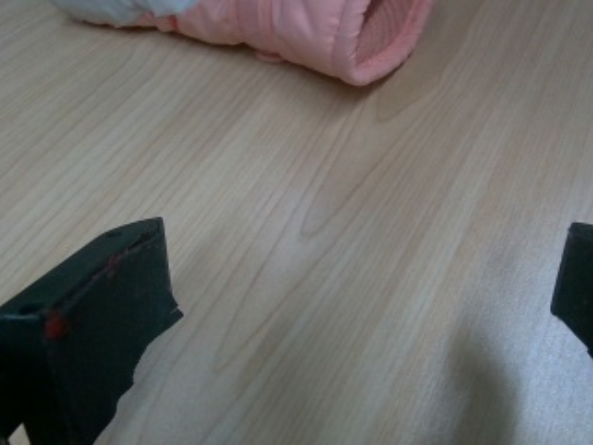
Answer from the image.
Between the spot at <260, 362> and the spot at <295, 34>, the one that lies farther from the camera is the spot at <295, 34>.
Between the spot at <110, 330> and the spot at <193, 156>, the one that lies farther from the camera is the spot at <193, 156>.
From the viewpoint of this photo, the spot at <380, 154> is 0.152 metres away.
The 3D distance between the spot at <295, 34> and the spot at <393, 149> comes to 0.058 metres.
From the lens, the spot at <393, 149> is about 0.152 metres away.
